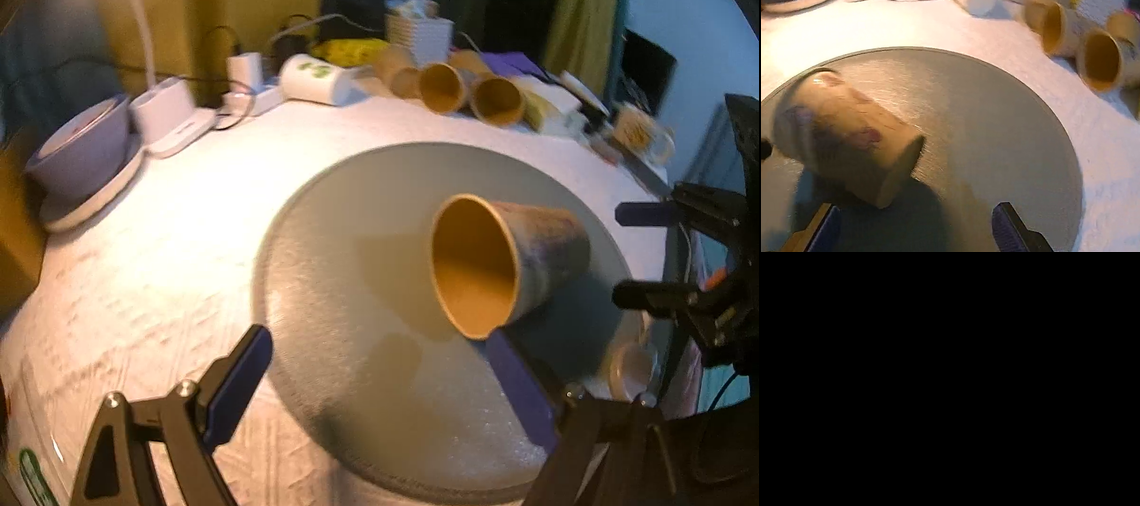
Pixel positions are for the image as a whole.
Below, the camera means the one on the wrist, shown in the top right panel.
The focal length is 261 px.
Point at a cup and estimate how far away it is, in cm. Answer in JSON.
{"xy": [852, 143], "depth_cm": 13.9}
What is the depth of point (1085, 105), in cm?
24.3
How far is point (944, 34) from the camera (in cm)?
33.6
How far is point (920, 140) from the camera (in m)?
0.155
